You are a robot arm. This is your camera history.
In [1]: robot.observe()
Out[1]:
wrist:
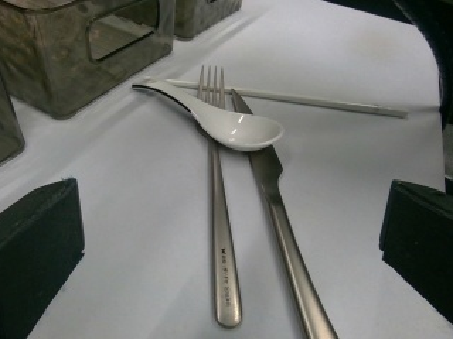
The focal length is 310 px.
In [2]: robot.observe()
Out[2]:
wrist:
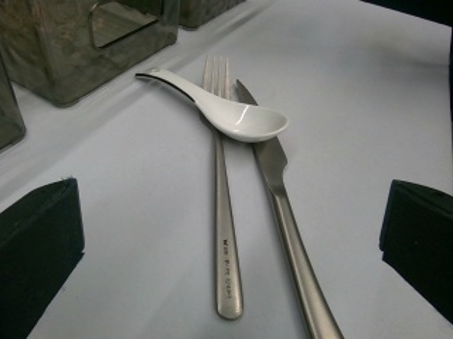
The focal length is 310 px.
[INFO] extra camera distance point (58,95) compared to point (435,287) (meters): 0.13
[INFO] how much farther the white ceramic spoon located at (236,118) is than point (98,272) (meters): 0.08
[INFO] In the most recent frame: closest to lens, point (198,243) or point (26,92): point (198,243)
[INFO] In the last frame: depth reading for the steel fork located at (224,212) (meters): 0.18
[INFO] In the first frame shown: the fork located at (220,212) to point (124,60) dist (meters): 0.15
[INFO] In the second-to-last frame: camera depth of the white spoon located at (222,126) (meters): 0.23
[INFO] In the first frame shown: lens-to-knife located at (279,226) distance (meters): 0.18
